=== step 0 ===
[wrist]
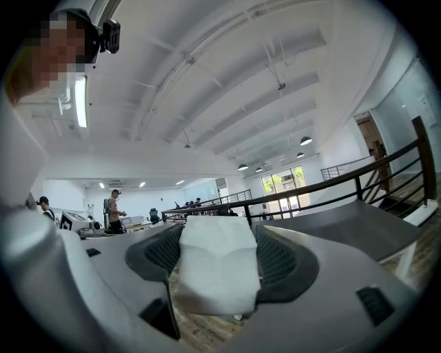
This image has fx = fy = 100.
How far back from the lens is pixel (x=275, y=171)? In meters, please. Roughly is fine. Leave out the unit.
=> 6.8
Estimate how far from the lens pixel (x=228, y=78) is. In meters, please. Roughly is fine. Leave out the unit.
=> 2.1
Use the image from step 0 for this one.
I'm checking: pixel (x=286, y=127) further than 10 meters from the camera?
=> No.
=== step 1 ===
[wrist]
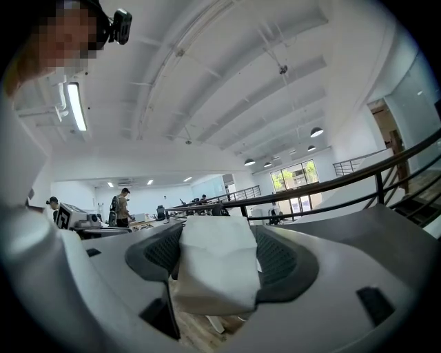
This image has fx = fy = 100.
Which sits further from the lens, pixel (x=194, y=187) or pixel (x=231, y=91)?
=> pixel (x=194, y=187)
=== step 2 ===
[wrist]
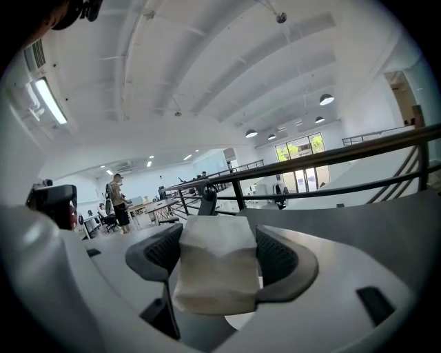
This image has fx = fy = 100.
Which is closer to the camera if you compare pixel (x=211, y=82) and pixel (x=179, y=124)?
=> pixel (x=211, y=82)
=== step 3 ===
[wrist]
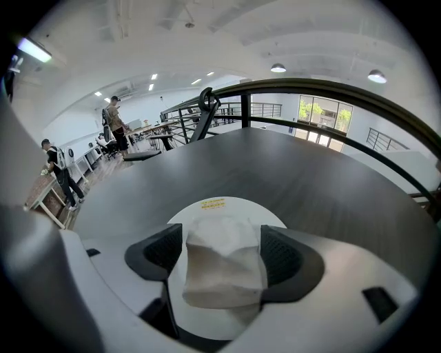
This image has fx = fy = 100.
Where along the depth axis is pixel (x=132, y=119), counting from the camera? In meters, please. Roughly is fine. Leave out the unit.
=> 5.0
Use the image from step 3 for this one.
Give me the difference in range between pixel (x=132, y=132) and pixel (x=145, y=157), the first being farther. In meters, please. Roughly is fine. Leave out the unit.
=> 1.6
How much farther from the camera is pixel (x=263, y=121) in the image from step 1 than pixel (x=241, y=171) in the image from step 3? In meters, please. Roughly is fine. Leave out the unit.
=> 4.1
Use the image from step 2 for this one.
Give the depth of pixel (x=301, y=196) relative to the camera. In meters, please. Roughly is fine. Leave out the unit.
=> 0.6
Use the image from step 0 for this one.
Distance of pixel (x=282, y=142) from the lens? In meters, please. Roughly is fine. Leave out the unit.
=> 6.0
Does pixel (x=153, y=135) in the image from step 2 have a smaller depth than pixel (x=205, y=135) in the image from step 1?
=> Yes.
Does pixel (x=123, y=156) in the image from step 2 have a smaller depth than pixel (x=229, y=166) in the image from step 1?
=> Yes.
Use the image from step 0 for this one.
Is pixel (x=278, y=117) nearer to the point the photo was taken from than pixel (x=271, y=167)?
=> Yes.
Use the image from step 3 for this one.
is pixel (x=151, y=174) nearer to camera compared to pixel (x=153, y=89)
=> Yes.
